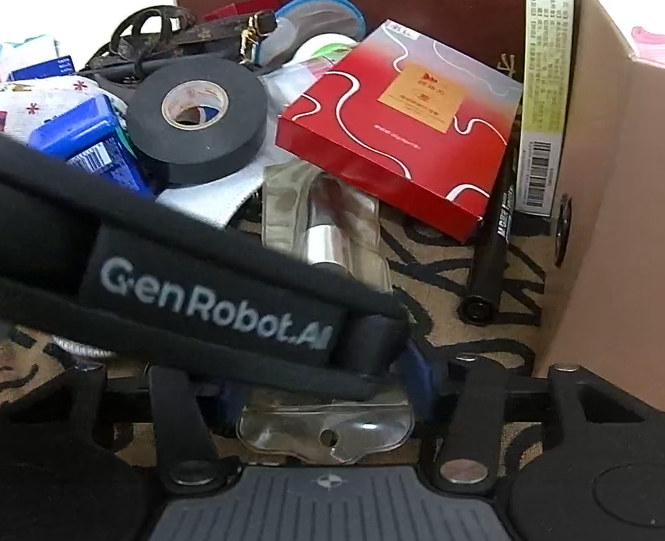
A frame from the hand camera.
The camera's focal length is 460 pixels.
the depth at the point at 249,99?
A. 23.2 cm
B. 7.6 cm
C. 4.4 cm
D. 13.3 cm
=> A
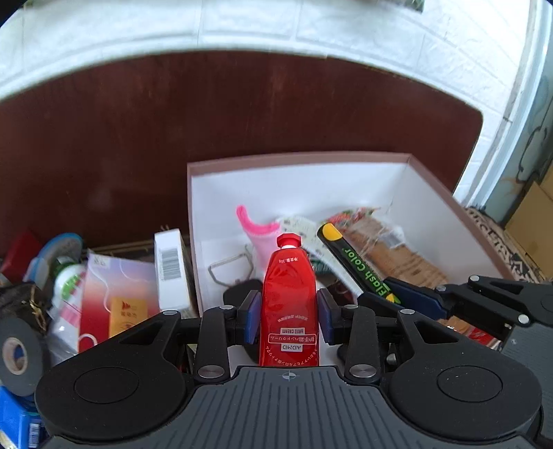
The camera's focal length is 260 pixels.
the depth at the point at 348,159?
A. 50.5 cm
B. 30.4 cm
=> B
